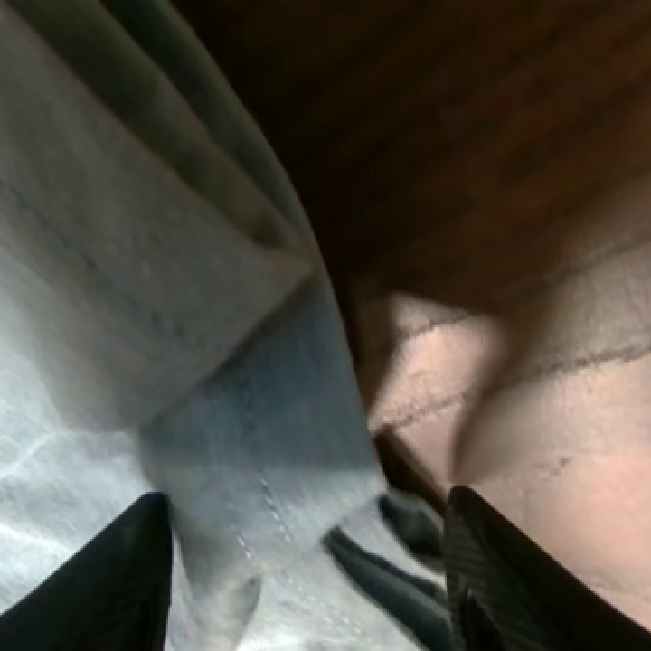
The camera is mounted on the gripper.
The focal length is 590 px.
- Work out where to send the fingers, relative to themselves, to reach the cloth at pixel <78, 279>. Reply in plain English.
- 3.3 cm left, 4.1 cm up and 1.0 cm forward, relative to the hand.
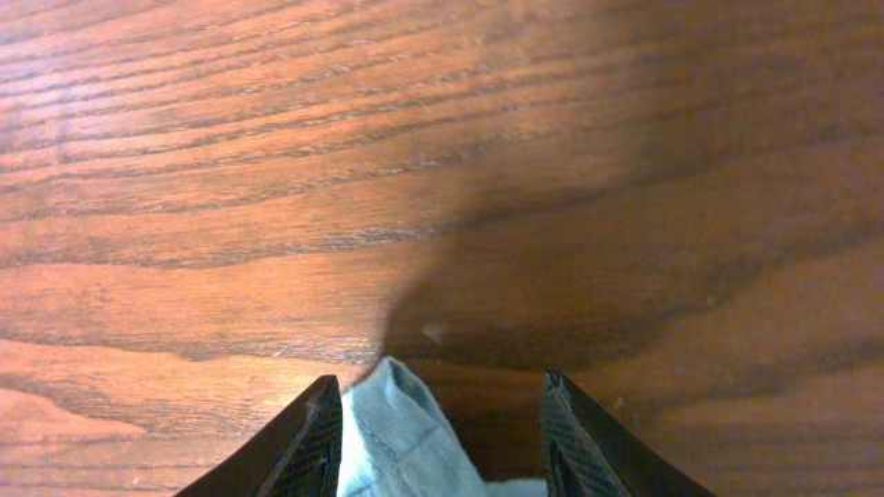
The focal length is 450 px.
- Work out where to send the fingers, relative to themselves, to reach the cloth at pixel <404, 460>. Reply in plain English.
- 0.8 cm left, 2.1 cm down and 0.5 cm forward, relative to the hand.
